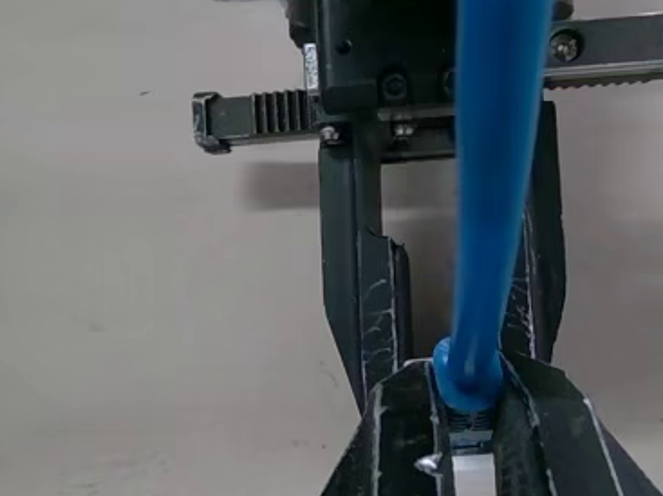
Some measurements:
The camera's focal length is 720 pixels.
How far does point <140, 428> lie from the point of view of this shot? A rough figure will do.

roughly 154 millimetres

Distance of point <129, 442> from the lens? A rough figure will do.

roughly 153 millimetres

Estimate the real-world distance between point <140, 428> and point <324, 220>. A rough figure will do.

roughly 62 millimetres

